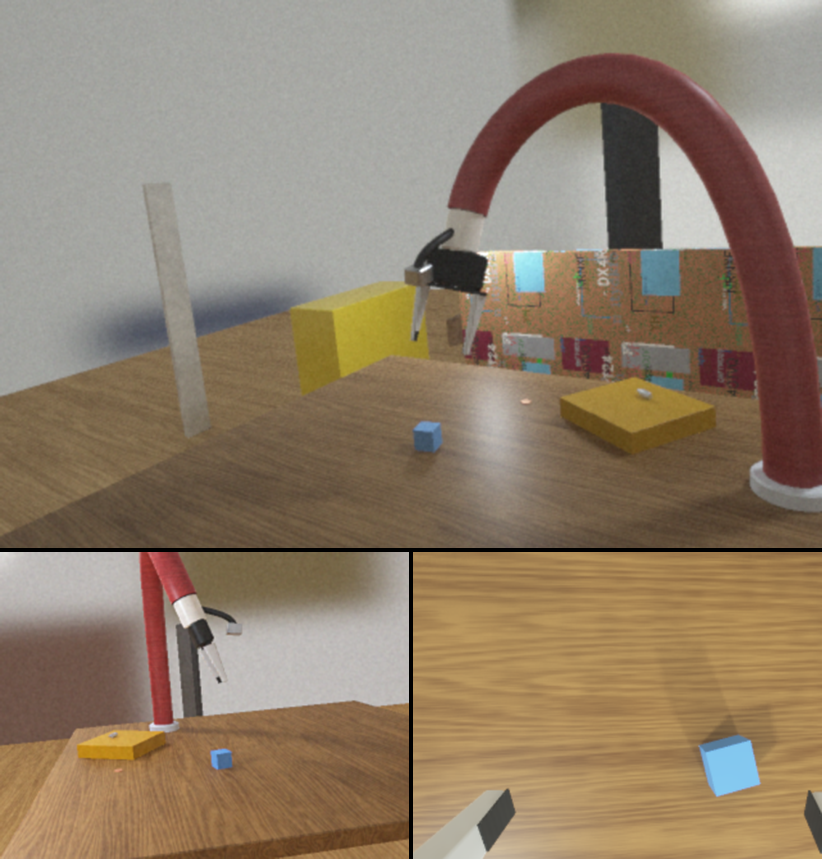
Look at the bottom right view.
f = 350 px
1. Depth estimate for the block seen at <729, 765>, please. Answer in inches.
approx. 9.3 in
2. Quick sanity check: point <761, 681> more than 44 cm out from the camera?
no
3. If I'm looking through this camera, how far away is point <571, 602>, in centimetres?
approx. 27.6 cm
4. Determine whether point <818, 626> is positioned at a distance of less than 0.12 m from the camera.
no
